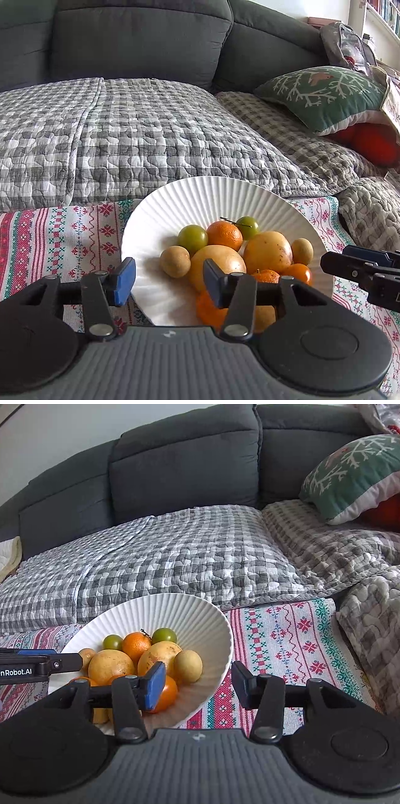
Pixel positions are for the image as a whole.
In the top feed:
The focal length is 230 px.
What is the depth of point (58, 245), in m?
0.217
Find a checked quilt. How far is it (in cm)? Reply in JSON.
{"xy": [114, 132], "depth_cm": 30.1}
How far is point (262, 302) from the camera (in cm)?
9.0
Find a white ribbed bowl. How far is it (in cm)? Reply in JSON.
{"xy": [216, 197], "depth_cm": 26.8}
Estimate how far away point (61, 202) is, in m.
0.257
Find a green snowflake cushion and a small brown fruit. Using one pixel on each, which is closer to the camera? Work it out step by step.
Green snowflake cushion: pixel (327, 95), depth: about 36.7 cm
Small brown fruit: pixel (175, 261), depth: about 18.9 cm
Compare the depths: 18.9 < 36.7
Answer: small brown fruit
